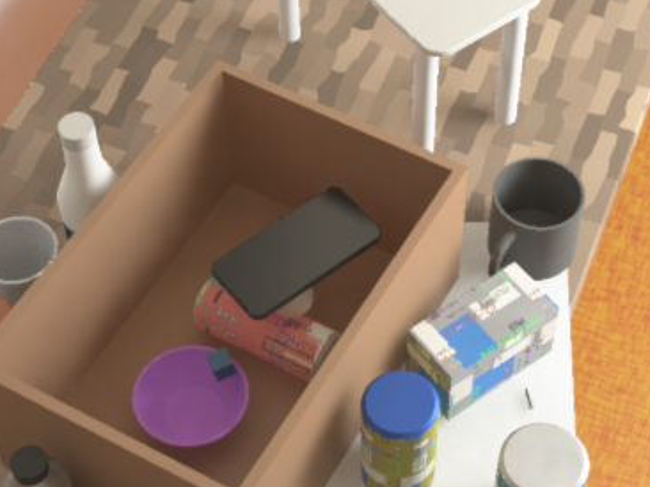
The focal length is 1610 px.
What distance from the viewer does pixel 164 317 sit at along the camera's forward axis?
153.3 cm

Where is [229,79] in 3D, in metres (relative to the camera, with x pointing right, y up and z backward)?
(-0.088, 0.152, -1.494)

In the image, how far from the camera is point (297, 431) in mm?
1280

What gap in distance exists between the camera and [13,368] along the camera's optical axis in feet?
4.475

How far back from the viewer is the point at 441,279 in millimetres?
1499

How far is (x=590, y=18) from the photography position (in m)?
1.756

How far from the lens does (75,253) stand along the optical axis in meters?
1.379

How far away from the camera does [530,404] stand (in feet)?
4.818

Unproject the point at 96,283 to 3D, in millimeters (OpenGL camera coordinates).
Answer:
(-202, -35, -1440)

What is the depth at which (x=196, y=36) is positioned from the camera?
1749 mm

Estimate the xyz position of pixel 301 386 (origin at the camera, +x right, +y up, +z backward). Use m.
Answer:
(-0.022, -0.131, -1.485)

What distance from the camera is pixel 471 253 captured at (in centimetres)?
157.3
